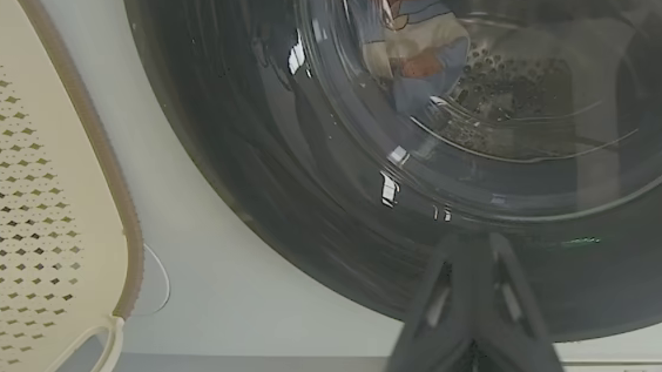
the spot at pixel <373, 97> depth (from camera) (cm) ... 42.7
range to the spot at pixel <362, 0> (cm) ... 39.0
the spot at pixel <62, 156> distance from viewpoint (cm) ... 50.2
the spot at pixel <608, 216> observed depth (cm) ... 38.2
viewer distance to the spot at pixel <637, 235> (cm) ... 37.5
